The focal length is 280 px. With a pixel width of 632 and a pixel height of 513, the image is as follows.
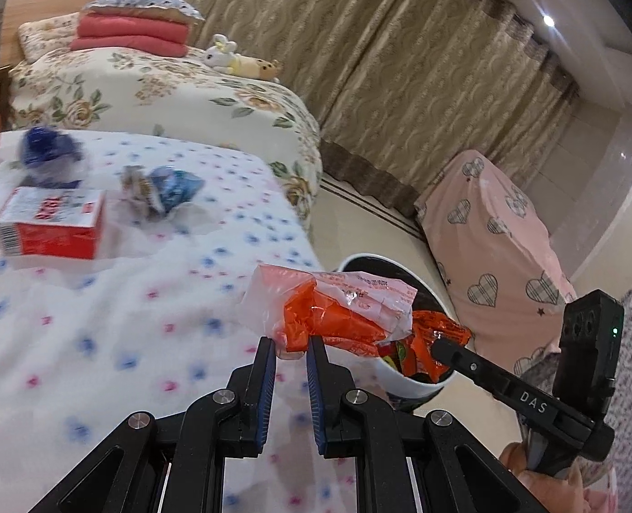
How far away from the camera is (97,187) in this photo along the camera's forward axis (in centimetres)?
19.9

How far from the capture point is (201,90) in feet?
2.376

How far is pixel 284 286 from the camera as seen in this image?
0.121 m

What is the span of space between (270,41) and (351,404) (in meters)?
2.052

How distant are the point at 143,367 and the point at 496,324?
1.540 metres

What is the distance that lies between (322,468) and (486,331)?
4.870ft

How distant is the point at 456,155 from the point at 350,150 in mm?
848

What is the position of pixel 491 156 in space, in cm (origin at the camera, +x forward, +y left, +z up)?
(185.5, -145.1, 83.0)

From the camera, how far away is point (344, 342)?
0.130m

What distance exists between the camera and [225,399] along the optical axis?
71mm

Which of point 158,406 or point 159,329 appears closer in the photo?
point 158,406

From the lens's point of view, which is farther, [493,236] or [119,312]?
[493,236]

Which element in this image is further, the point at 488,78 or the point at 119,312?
the point at 488,78

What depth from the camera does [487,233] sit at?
1425 mm

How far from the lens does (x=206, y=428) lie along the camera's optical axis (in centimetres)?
5.8

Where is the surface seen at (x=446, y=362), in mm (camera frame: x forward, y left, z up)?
(183, -100, -77)

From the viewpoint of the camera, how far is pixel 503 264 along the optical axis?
1262 millimetres
